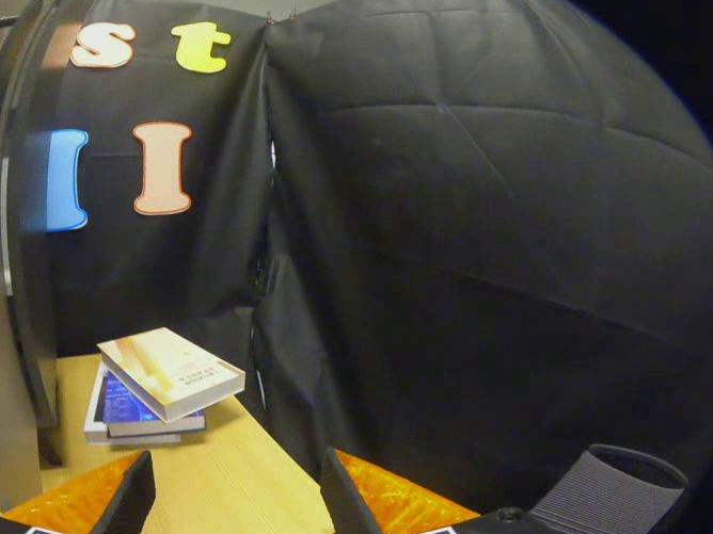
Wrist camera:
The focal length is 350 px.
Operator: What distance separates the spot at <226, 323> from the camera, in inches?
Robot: Looks like 37.4 in.
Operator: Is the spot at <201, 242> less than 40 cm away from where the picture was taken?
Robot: no
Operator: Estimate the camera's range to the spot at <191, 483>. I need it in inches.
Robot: The camera is 14.1 in from the spot at <191, 483>.
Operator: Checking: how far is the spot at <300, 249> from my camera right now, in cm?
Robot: It's roughly 91.8 cm from the lens.
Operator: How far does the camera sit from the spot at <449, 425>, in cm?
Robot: I'd say 65.8 cm.
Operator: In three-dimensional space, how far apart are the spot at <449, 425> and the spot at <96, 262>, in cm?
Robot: It comes to 92.3 cm.
